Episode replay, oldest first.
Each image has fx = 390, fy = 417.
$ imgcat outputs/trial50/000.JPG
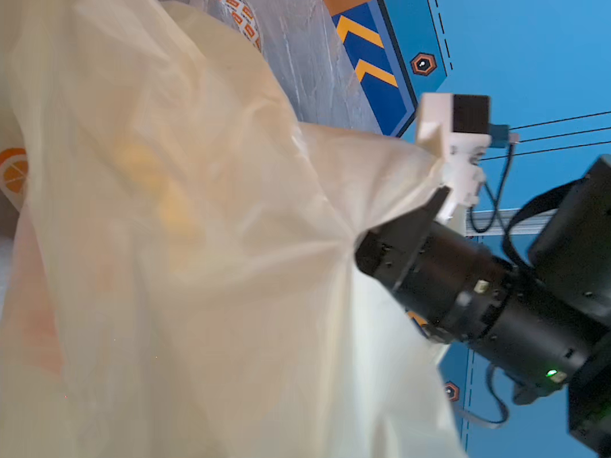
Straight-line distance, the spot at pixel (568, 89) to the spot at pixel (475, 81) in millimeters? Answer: 152 mm
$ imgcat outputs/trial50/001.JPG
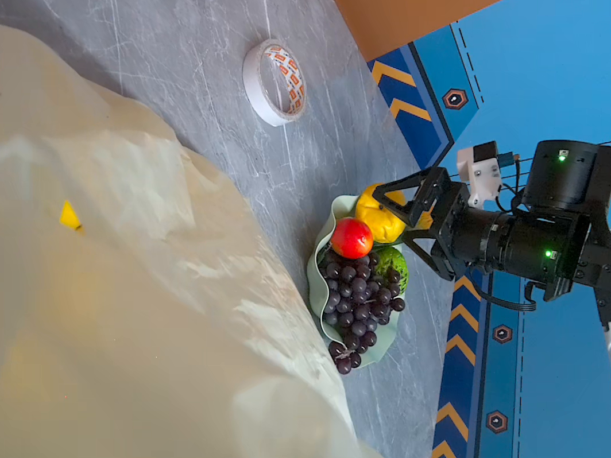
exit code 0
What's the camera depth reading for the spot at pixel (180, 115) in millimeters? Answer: 404 mm
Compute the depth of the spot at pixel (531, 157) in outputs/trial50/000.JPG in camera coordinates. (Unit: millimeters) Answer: 824 mm
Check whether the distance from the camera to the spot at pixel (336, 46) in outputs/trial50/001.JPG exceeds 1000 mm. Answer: nope
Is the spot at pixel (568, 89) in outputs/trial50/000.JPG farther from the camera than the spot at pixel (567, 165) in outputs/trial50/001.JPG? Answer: yep
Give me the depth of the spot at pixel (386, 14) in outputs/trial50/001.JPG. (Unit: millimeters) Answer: 685 mm
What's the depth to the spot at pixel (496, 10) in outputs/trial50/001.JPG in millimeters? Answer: 632 mm
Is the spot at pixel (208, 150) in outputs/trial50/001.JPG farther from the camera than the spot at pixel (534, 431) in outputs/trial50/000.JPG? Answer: nope
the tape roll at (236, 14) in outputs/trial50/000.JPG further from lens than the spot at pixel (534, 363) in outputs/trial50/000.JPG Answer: yep
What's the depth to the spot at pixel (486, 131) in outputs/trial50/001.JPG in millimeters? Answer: 799 mm
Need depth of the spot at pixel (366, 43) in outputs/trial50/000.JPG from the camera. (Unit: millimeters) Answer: 723 mm
